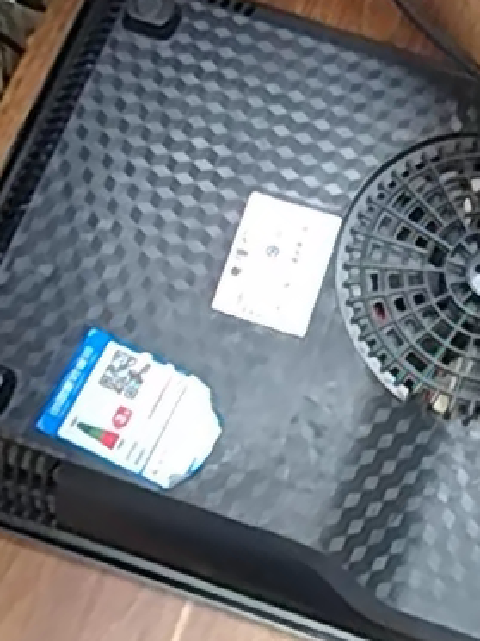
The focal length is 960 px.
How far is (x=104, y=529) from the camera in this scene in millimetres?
405

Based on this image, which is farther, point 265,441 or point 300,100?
point 300,100

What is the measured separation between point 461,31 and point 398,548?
0.929 ft

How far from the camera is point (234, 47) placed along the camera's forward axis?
0.432 meters

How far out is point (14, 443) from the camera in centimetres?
38.7

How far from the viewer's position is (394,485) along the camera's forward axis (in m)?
0.380

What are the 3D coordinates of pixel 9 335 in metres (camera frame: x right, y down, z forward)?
(-0.092, 0.006, 0.396)

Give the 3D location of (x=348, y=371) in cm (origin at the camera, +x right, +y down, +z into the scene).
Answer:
(4.5, 2.1, 38.8)

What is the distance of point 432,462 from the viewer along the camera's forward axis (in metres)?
0.387

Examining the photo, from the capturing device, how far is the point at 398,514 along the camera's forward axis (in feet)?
1.242

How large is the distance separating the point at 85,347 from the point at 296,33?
170 millimetres

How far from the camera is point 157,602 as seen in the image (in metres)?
0.416

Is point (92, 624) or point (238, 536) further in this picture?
point (92, 624)

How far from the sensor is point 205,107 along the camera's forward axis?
1.400ft

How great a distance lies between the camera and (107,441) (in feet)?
1.253

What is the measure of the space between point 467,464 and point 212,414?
10.7cm

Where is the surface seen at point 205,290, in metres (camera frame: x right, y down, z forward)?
(-0.014, -0.013, 0.402)

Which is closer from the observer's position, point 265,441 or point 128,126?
point 265,441

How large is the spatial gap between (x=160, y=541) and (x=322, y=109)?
198mm

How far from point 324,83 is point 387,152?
0.142ft

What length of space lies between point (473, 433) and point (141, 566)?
0.491 feet
